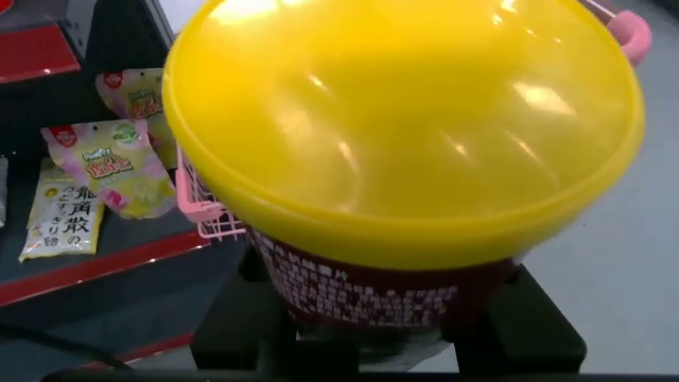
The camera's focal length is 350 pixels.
Going by depth from the camera, is the surface at (132,56) the nearer one relative to the surface at (658,238)? -> yes
The surface at (45,39) is how far from the camera (centimeters)? -> approximately 33.4 cm
As seen in the photo, which lies farther from the camera: the surface at (651,300) or the surface at (153,143)? -> the surface at (651,300)
In this picture, how far from the camera is the surface at (660,198) (centimeters)? -> approximately 132.0 cm
What's the range from the camera to the surface at (666,175) (centimeters)? -> approximately 137.2 cm
Find the real distance, not the image one, between the surface at (658,238) and the surface at (132,56). Measure in centimeters. -> approximately 169.6 cm
Estimate the real-world distance between the surface at (660,198) and the surface at (666,175). Measure in centimeters. -> approximately 12.9 cm
Estimate the true distance between the surface at (651,300) and the surface at (153,143). Measure in centimeters. -> approximately 151.6 cm
